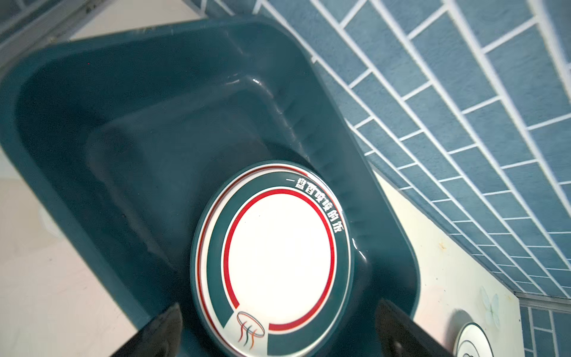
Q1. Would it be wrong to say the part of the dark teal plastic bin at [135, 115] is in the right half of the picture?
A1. yes

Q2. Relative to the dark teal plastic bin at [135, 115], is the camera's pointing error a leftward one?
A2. no

